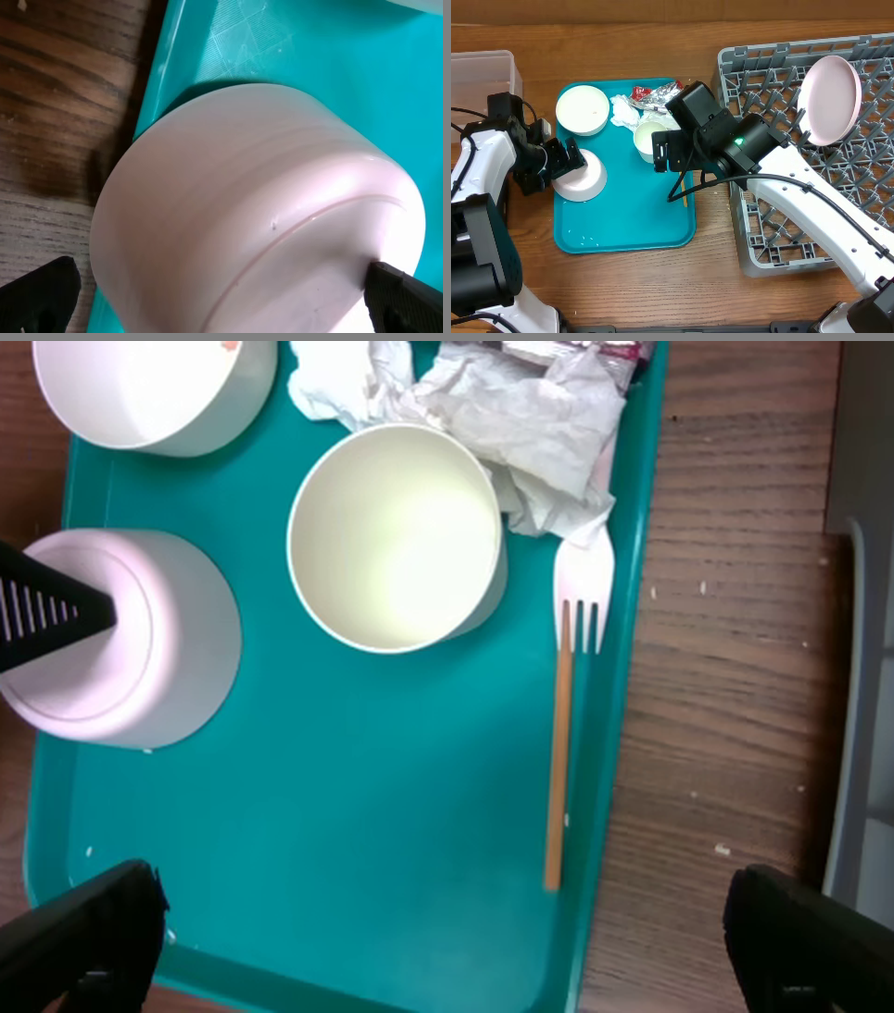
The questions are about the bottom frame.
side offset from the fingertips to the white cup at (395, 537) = Left by 0.9 inches
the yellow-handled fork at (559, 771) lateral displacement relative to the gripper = Right by 2.0 inches
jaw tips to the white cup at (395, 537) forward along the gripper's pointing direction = 7.5 inches
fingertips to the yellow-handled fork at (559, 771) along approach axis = 6.2 inches
